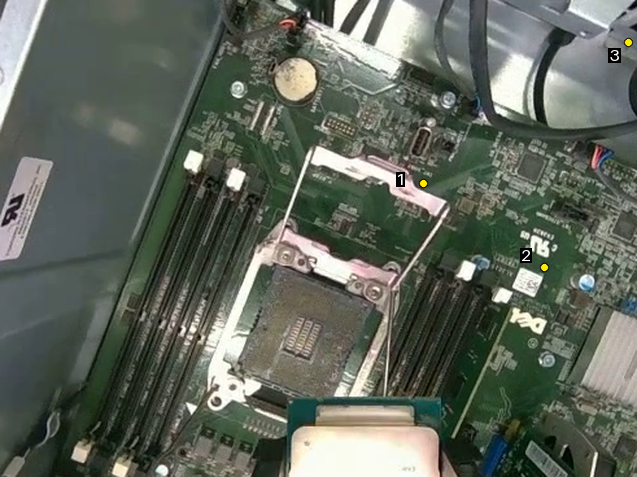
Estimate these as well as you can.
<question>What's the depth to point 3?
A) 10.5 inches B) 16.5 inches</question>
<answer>A</answer>
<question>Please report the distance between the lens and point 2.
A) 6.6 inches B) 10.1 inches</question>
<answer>B</answer>
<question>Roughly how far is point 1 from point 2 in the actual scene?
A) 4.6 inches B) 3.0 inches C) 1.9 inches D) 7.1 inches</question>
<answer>B</answer>
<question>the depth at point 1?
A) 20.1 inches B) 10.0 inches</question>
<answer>B</answer>
